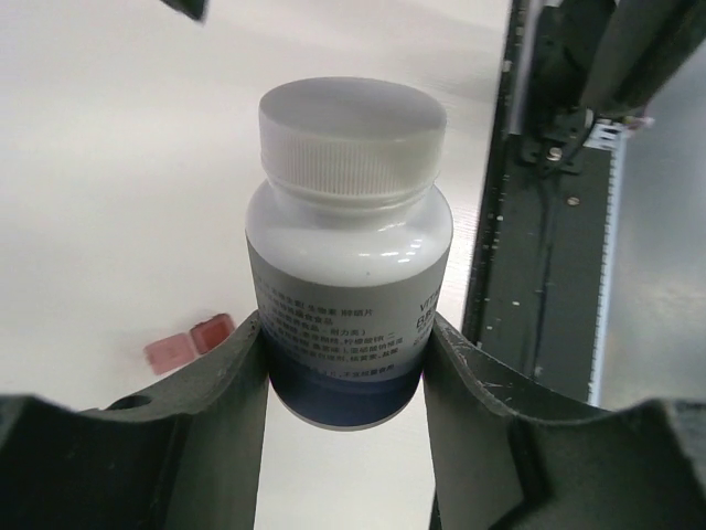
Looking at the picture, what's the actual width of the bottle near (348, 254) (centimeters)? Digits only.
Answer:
5
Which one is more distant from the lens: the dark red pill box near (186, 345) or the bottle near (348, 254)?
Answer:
dark red pill box
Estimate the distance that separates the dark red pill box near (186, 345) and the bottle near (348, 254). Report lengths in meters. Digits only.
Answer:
0.34
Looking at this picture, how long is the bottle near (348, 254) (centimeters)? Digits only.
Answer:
10
